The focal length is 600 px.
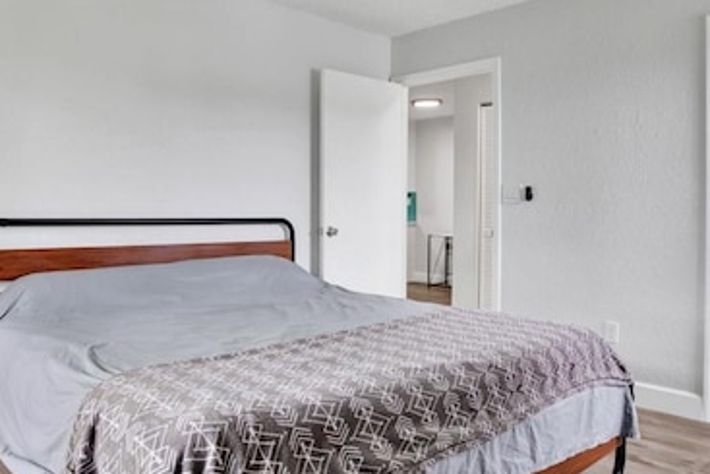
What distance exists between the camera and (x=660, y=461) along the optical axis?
2.94 meters

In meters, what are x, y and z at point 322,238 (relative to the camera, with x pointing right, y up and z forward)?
(-0.24, -0.01, 4.19)

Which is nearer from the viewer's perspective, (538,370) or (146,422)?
(146,422)

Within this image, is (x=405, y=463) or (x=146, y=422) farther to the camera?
(x=405, y=463)

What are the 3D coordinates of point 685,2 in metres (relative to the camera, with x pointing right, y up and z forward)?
(1.81, 1.30, 3.47)

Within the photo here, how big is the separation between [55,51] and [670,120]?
3.38m

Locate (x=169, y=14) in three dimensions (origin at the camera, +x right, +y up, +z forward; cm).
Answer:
(-110, 132, 340)

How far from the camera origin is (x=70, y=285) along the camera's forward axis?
262 centimetres

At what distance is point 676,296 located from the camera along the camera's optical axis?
3.59 meters

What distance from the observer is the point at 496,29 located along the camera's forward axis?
4.26 meters

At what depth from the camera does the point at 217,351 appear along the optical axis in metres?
1.94

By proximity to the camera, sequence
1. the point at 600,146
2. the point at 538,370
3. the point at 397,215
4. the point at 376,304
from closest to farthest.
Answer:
1. the point at 538,370
2. the point at 376,304
3. the point at 600,146
4. the point at 397,215

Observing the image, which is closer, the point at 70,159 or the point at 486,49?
the point at 70,159

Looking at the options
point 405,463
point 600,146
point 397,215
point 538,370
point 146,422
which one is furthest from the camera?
point 397,215

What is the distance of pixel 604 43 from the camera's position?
3.78 meters

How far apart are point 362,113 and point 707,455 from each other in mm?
2847

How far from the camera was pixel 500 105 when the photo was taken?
425 centimetres

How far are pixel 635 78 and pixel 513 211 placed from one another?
1101 millimetres

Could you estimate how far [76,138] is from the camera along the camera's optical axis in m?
3.02

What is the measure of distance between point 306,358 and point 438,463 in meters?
0.47

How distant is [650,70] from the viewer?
11.9 ft

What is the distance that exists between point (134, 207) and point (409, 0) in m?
2.25

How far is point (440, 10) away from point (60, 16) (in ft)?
8.26
